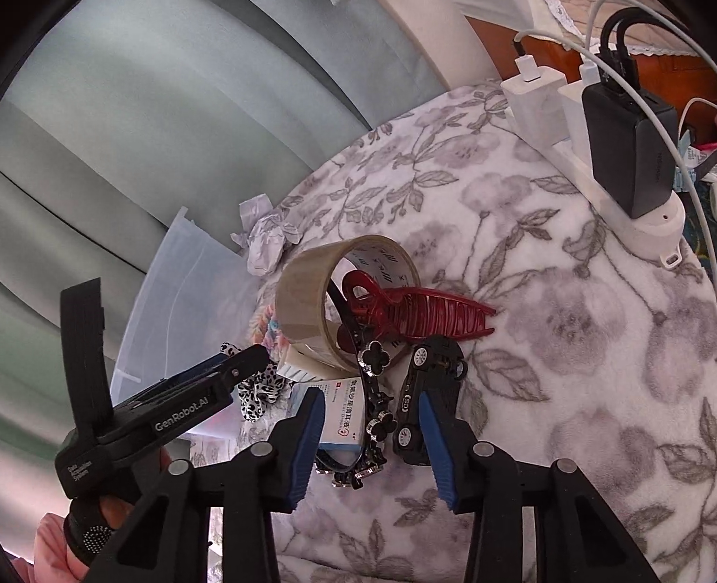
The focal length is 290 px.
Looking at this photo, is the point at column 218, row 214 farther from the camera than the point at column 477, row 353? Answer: Yes.
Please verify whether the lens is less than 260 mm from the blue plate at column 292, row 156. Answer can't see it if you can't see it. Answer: can't see it
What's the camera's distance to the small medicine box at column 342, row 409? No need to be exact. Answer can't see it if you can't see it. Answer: About 171 mm.
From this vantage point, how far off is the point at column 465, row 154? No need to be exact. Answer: I'd say 246 mm.
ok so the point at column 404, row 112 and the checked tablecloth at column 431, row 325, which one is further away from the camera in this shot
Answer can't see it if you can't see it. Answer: can't see it
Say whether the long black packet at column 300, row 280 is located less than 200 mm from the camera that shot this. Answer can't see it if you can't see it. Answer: can't see it
